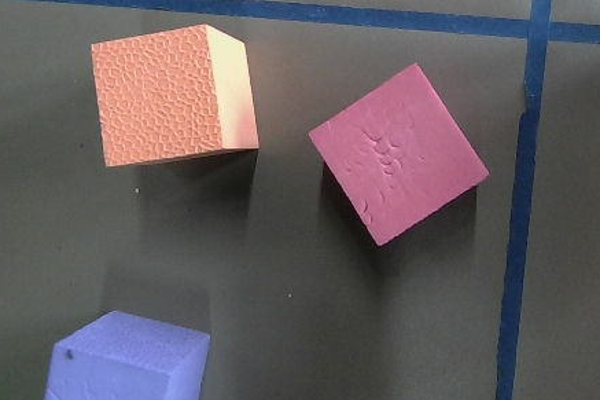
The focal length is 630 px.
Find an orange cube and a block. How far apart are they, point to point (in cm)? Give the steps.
Orange cube: at (175, 92), depth ≈ 30.0 cm
Block: at (397, 151), depth ≈ 28.8 cm
Difference in the image plane ≈ 10.8 cm
Depth difference = 30.0 − 28.8 = 1.2 cm
Distance = √(difference in the image plane² + depth difference²) = √(10.8² + 1.2²) = 10.9 cm
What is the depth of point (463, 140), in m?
0.284
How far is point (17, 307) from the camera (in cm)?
37.3
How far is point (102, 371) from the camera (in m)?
0.302
